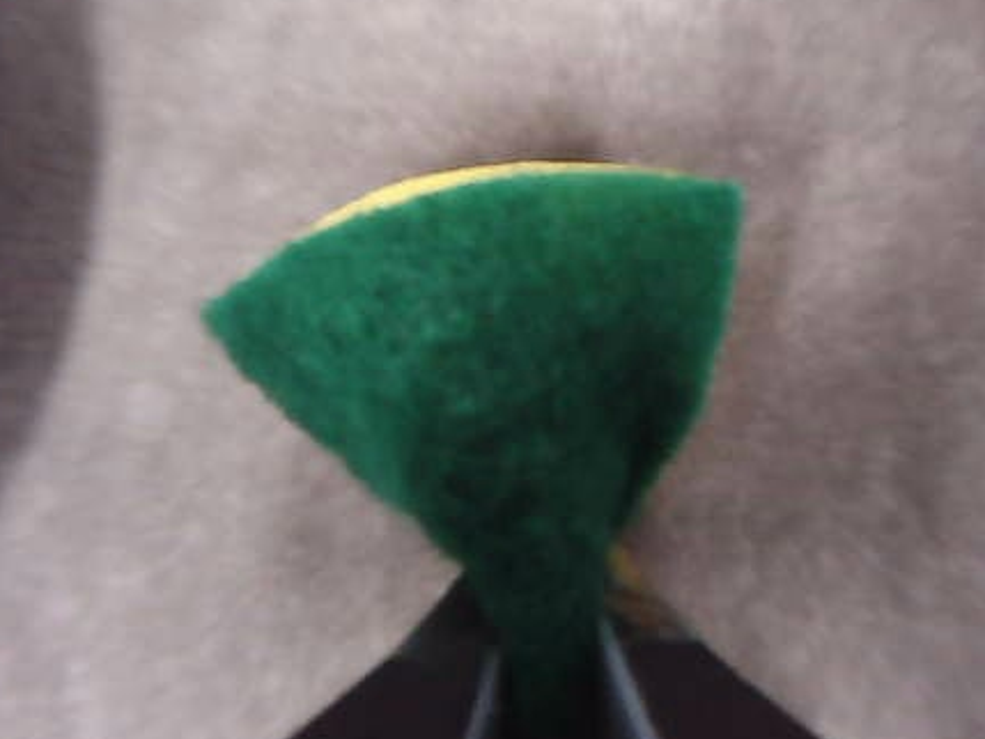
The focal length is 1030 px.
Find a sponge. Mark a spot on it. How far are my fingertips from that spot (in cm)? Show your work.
Where the fingertips would meet: pixel (547, 565), depth ~ 13.4 cm
Sponge: pixel (492, 336), depth ~ 10.0 cm
Forward = object depth - fingertip depth = 10.0 - 13.4 = -3.4 cm
Right of the fingertips ~ -0.5 cm
Down from the fingertips ~ -2.9 cm
Total distance = sqrt(forward**2 + right**2 + down**2) = sqrt((-3.4)**2 + (-0.5)**2 + (-2.9)**2) = 4.5 cm
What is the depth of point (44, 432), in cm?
15.6
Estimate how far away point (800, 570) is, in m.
0.14
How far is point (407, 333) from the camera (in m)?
0.10
